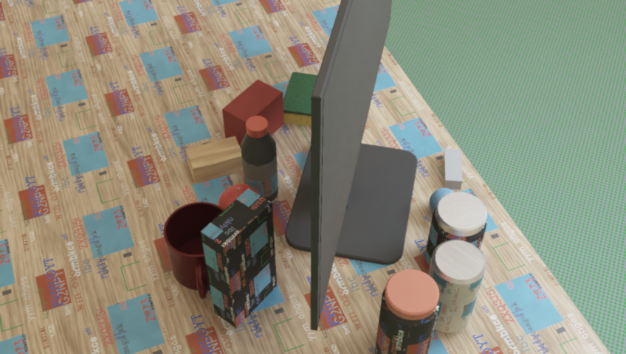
Of the two, the box at column 241, row 257 and the sponge at column 299, row 99, the farther is the sponge.
The jar at column 407, row 313 appears at a camera distance of 0.854m.
In this image, the depth of the spot at column 590, row 223 is roughly 2.309m.
